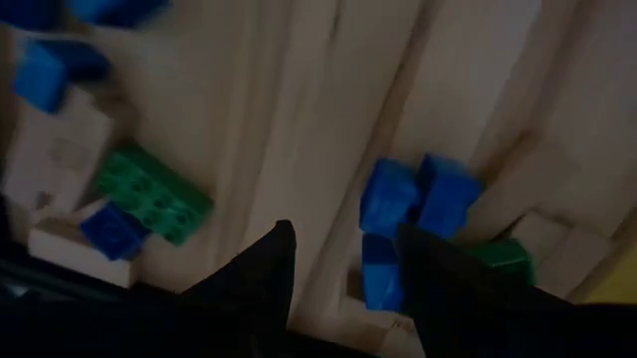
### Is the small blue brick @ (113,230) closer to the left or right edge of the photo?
left

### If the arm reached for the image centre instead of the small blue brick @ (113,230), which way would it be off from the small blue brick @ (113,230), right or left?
right

